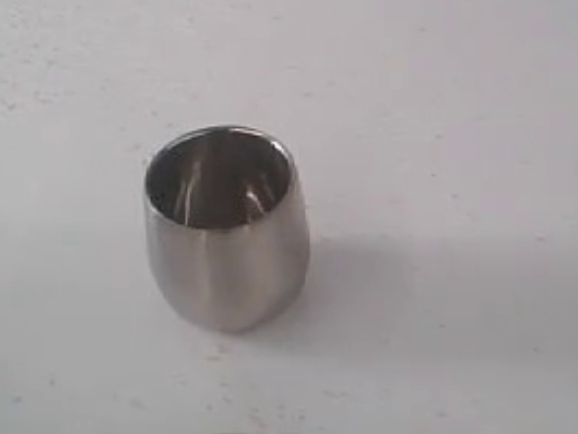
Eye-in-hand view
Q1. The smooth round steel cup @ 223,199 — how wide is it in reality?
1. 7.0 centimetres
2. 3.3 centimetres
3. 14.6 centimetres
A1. 1

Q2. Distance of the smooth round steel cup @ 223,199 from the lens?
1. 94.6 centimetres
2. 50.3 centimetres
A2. 2

